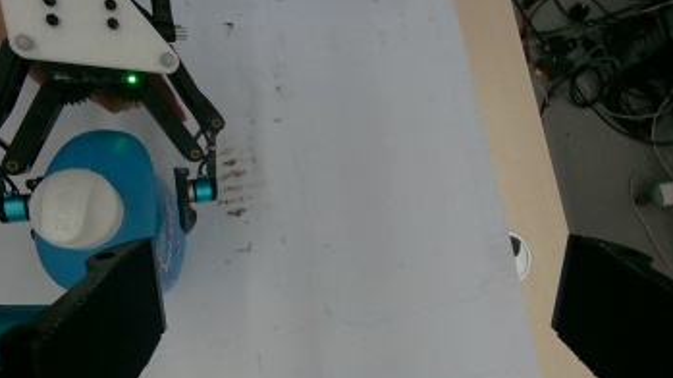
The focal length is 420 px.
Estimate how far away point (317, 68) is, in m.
0.408
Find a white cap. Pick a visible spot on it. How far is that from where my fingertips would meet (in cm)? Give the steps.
Where the fingertips would meet: pixel (345, 250), depth ≈ 11.2 cm
White cap: pixel (76, 203), depth ≈ 16.0 cm
Ahead = object depth - fingertip depth = 16.0 - 11.2 = 4.8 cm
Right of the fingertips ≈ -9.9 cm
Down from the fingertips ≈ -1.5 cm
Straight-line distance = √(ahead² + right² + down²) = √(4.8² + (-9.9)² + (-1.5)²) = 11.1 cm
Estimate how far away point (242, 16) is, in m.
0.400
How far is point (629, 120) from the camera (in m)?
1.348
